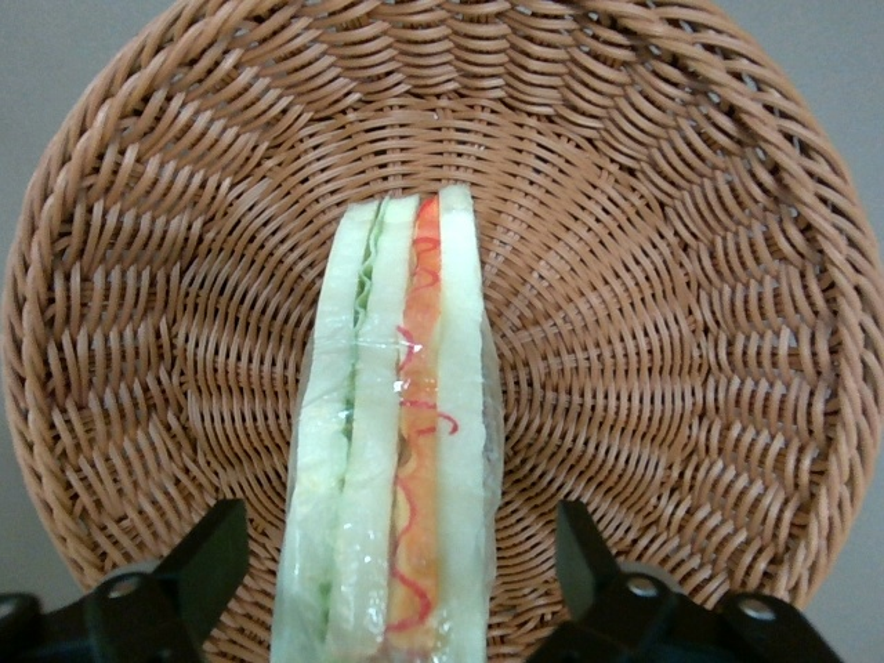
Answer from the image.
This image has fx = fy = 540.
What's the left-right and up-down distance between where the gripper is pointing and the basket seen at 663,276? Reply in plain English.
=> Move 96 mm to the right and 68 mm up.
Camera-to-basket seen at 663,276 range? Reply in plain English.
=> It's roughly 205 mm from the lens.
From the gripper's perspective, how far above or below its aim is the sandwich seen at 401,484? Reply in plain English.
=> Estimate: 23 mm up.
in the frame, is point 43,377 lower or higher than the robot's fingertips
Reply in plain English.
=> In the frame, point 43,377 appears higher than the robot's fingertips.
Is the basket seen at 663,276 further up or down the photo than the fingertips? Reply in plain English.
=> In the photo, the basket seen at 663,276 appears further up.
